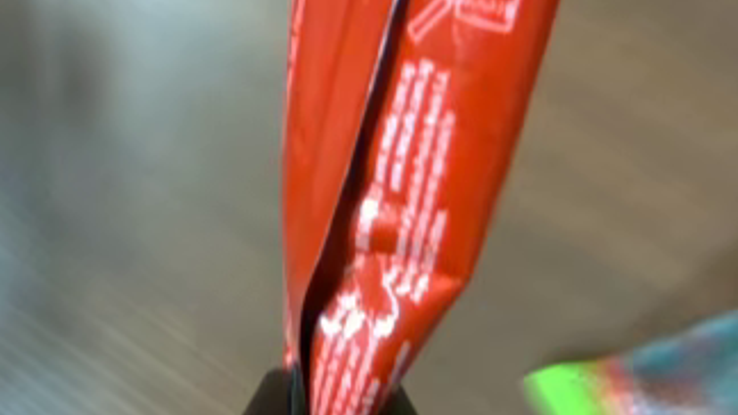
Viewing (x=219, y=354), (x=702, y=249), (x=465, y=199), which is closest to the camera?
(x=465, y=199)

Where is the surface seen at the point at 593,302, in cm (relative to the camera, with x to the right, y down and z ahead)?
(9.8, 4.1, 33.7)

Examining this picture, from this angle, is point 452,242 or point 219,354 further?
point 219,354

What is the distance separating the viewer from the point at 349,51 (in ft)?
0.229

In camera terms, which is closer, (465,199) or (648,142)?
(465,199)

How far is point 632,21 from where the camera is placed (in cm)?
33.5

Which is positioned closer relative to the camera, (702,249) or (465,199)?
(465,199)

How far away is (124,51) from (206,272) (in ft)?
0.385

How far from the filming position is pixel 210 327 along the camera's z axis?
35.4 cm

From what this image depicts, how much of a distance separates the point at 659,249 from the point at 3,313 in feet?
1.027

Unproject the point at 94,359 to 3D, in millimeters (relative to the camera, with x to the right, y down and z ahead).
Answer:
(-133, 73, 360)

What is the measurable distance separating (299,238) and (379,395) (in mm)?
18

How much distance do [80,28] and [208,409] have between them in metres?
0.198

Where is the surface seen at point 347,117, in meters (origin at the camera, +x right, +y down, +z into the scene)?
(-0.002, -0.009, 0.072)

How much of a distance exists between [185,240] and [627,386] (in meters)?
0.210

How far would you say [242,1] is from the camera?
1.157 ft

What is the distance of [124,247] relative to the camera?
35.8 centimetres

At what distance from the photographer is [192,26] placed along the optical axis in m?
0.355

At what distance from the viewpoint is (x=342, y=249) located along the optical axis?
76mm

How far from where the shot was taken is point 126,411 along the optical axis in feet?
1.176

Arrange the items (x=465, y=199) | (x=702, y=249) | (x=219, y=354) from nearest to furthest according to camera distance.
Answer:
1. (x=465, y=199)
2. (x=702, y=249)
3. (x=219, y=354)

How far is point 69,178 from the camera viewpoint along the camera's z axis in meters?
0.361

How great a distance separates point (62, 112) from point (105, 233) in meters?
0.065
